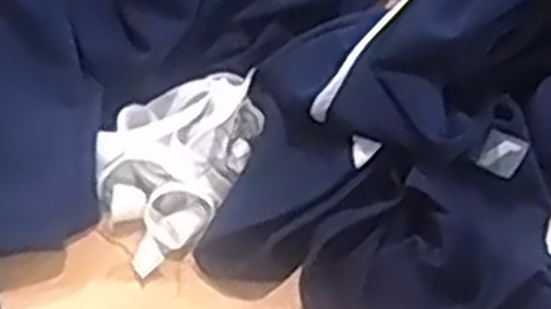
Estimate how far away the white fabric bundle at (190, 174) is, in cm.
62.0
